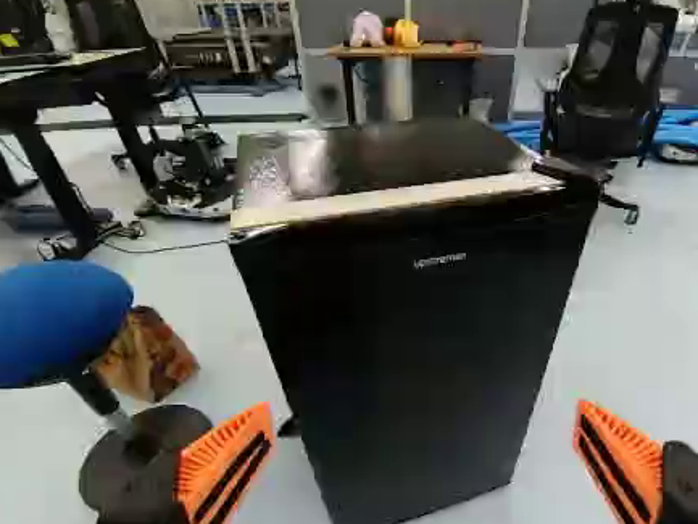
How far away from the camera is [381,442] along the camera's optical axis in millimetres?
645

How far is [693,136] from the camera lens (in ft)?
8.66

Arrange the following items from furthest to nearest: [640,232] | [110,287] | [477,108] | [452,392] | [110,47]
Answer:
[477,108] → [110,47] → [640,232] → [110,287] → [452,392]

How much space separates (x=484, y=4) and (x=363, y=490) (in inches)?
129.36

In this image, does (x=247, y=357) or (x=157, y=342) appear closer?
(x=157, y=342)

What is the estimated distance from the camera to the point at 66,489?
1101 mm

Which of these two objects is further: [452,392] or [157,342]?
[157,342]

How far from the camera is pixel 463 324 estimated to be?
1.767 feet

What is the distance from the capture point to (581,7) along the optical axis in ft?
9.19

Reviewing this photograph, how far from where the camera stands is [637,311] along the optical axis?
1.36 m

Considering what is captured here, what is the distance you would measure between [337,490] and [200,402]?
74.4cm

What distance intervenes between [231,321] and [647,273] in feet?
6.04

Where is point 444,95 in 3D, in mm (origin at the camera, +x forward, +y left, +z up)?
(3363, -808, 1362)

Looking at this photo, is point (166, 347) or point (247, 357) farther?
point (247, 357)

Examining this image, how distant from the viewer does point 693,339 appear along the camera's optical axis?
3.947 feet

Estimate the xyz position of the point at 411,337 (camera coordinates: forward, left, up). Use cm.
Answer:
(53.1, -8.9, -10.7)

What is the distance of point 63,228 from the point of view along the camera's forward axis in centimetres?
270.3

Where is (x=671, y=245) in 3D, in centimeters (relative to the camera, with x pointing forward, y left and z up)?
(174.5, -164.2, 10.3)

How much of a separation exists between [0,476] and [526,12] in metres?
3.72

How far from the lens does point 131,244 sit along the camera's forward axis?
2.35 metres

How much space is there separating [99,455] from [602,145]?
2311 millimetres

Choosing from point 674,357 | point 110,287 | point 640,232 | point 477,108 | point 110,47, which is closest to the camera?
point 110,287

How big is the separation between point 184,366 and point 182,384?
72mm
